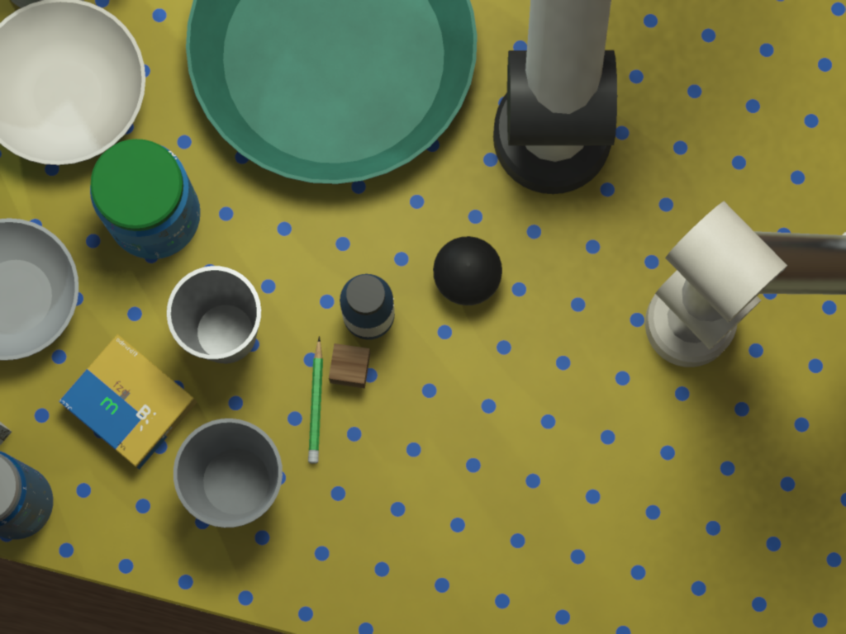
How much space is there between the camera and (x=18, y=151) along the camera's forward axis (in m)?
1.792

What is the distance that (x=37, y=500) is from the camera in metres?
1.713

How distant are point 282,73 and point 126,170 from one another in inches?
7.69

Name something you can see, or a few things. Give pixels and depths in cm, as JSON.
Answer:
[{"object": "cube", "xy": [349, 366], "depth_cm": 177.7}, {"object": "bowl", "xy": [67, 81], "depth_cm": 184.3}]

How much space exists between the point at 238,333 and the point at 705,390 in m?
0.388

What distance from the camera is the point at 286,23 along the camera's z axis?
1.851m

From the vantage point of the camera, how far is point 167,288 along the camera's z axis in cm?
181.8

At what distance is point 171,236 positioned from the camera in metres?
1.758

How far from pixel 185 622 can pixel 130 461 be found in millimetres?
669

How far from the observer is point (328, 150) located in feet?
6.012

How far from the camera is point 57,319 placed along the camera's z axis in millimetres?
1797

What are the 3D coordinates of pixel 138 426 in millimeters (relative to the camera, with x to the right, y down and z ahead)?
(-230, 88, 1771)

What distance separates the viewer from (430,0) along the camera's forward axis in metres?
1.851

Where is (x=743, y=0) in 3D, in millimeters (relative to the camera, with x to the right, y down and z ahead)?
(271, -268, 1858)

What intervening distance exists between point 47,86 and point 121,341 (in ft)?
0.764
